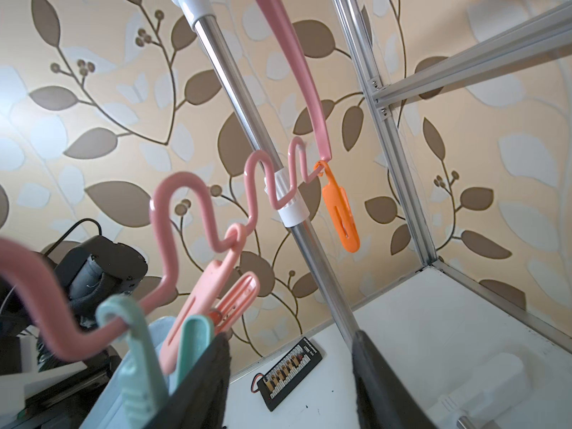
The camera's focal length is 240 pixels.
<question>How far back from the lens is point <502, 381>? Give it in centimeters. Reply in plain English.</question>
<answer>Point <502, 381> sits about 32.4 centimeters away.</answer>
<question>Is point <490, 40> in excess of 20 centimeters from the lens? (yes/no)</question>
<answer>yes</answer>
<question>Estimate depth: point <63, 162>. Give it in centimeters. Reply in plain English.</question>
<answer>I'd estimate 52.4 centimeters.</answer>
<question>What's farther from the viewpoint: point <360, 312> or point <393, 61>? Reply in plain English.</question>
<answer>The farther one is point <360, 312>.</answer>
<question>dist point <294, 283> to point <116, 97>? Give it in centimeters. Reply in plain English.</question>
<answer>It comes to 57.5 centimeters.</answer>
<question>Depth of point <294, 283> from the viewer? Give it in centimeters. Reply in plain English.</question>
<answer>65.1 centimeters or so.</answer>
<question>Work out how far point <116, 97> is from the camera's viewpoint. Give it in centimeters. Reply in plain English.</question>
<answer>51.0 centimeters or so.</answer>
